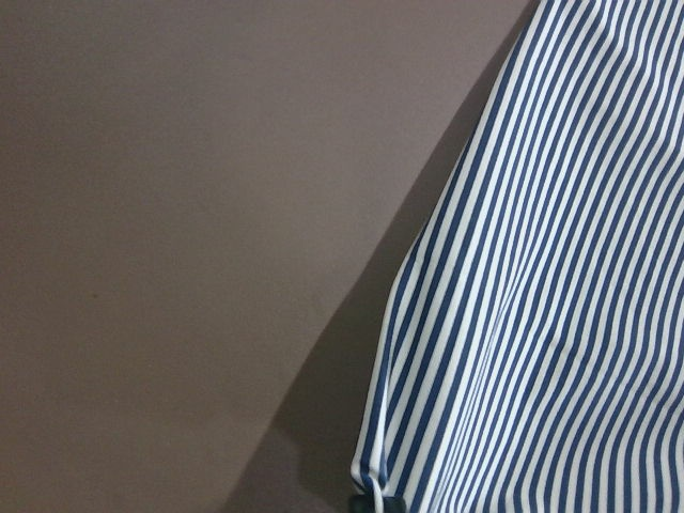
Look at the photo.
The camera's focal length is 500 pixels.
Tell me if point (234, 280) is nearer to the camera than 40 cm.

Yes

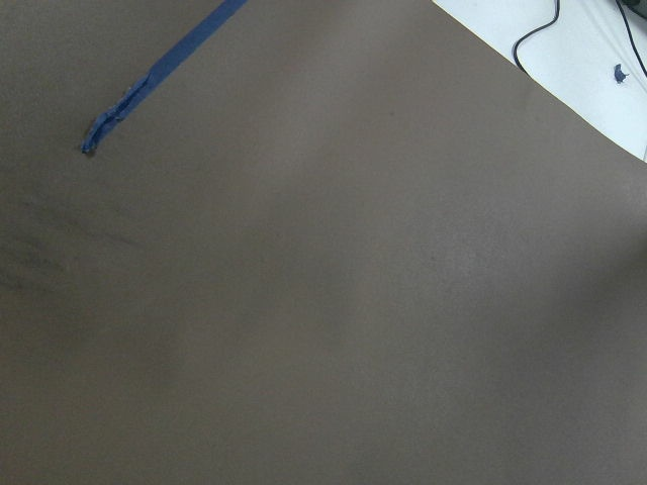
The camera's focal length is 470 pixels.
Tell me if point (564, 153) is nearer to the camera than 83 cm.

Yes

